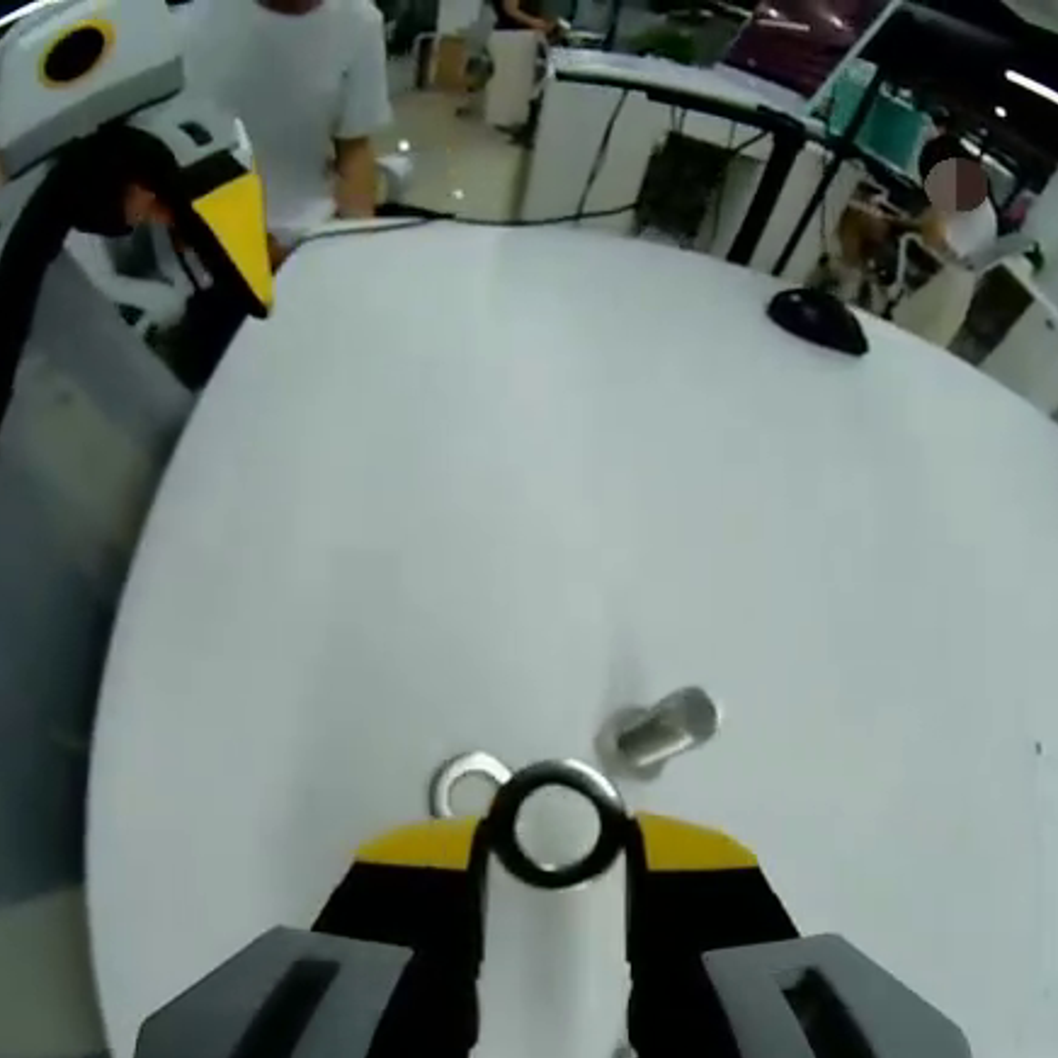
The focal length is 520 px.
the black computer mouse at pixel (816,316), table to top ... 3.1 cm
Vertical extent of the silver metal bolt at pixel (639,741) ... 6.6 cm
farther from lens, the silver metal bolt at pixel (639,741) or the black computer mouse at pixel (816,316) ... The black computer mouse
